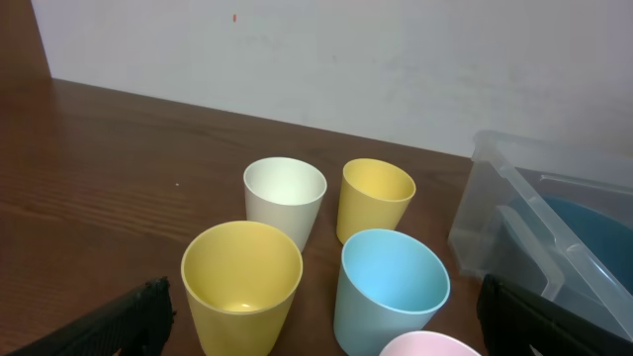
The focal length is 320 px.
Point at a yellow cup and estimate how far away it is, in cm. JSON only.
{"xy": [379, 186], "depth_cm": 35.8}
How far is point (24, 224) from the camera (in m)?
0.306
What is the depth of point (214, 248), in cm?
23.2
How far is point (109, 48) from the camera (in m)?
0.562
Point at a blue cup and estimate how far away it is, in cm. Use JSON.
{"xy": [394, 283], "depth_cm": 27.1}
